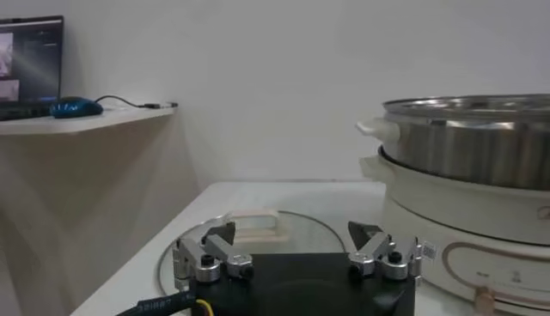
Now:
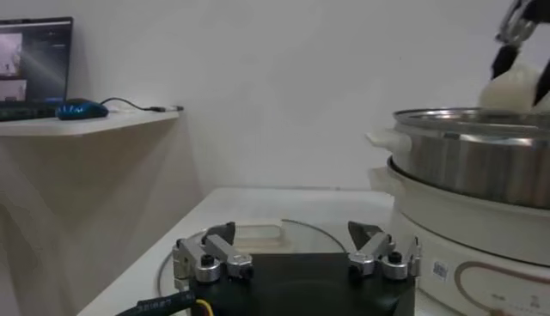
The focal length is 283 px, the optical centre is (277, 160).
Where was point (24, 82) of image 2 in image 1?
[16, 82]
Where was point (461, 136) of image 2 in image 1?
[447, 122]
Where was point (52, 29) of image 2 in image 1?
[43, 28]
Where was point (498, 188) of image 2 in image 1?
[481, 171]
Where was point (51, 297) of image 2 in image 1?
[52, 296]
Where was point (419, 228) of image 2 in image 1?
[409, 213]
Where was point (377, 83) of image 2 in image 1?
[369, 75]
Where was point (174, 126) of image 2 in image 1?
[169, 122]
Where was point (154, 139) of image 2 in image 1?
[149, 136]
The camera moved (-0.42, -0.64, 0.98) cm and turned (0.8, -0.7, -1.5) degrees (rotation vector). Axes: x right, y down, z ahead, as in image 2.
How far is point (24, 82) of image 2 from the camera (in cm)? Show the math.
Same point in image 1: (16, 82)
Lens distortion: small
Without the rotation = (16, 82) rotated by (-0.8, 0.7, 1.5) degrees = (25, 80)
Shift in y = 80 - 82 = -2 px, too small to triangulate
Depth by eye ≈ 73.9 cm
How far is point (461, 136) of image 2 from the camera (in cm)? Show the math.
Same point in image 1: (447, 122)
Lens distortion: small
Without the rotation = (447, 122) rotated by (-0.8, 0.7, 1.5) degrees = (452, 130)
Shift in x = 452 - 461 = -9 px, too small to triangulate
Depth by eye ≈ 27.2 cm
